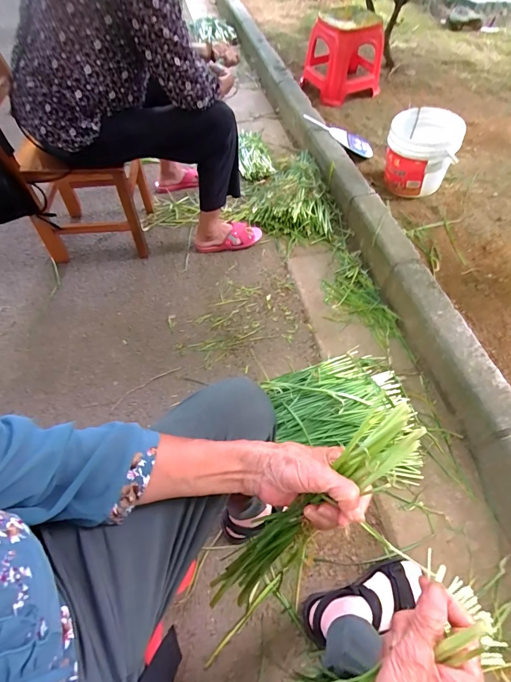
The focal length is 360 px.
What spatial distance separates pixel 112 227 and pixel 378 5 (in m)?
1.618

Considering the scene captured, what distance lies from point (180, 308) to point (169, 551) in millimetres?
783

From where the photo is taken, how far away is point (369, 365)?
0.928 meters

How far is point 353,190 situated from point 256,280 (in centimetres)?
47.4

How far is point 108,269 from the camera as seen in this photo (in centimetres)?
114.7

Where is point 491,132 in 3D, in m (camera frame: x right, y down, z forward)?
(1.051, -0.930, 1.598)

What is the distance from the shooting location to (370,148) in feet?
4.766

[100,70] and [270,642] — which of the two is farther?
[100,70]

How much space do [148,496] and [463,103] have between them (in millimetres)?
2130

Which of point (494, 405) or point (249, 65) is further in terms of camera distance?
point (249, 65)

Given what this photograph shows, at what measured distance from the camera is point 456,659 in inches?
9.93

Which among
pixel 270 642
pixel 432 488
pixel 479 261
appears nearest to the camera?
pixel 270 642

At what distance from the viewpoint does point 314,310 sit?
3.543 feet

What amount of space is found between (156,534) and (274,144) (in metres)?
1.676

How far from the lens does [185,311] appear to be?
1060 mm

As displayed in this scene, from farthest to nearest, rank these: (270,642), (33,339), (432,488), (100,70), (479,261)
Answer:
(479,261) → (33,339) → (432,488) → (100,70) → (270,642)

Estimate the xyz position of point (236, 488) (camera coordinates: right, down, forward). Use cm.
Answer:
(-1.9, 14.2, 34.6)

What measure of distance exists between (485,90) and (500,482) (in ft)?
6.263

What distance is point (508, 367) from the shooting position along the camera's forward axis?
3.005ft

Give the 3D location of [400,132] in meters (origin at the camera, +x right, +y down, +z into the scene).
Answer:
(0.497, -0.715, 1.229)

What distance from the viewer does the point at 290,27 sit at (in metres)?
2.101

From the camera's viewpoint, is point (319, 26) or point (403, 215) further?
point (319, 26)

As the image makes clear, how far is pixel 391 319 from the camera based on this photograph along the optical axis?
3.442 feet
